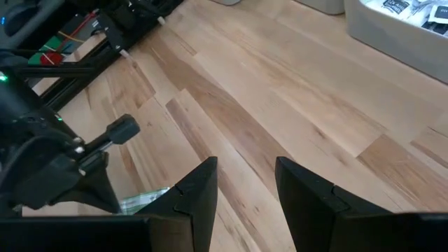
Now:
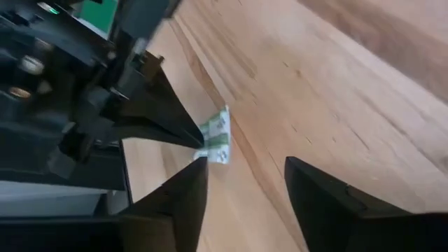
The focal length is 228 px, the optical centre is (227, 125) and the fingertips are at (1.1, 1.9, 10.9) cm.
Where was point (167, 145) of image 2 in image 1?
[88, 206]
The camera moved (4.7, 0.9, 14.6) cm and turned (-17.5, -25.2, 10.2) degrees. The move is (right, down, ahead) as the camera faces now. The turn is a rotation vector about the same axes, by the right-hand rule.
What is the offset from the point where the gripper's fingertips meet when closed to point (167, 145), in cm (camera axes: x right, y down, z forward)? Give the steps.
In image 1: (88, 206)
Lens distortion: small
Without the rotation = (88, 206) rotated by (17.5, 25.2, -10.2) degrees = (214, 138)
Shift in x = 214 - 167 = 47 px
Pixels from centre = 214 - 227 = -13 px
Depth = (focal length · move right - pixels from centre · move ahead) / shift = (228 · 4.7 - (-13) · 14.6) / 47 = (1071.6 - (-189.8)) / 47 = 1261.4 / 47 = 26.8 cm
Right of the camera = (x - centre x) · depth / focal length = (167 - 227) · 26.8 / 228 = -7.1 cm
Down from the camera = (y - centre y) · depth / focal length = (145 - 125) · 26.8 / 228 = 2.4 cm
From the fingertips = (right, down, depth) - fingertips = (-7.1, 2.4, 26.8) - (1.1, 1.9, 10.9) = (-8.2, 0.5, 15.9) cm
Is that point where the fingertips would close? no
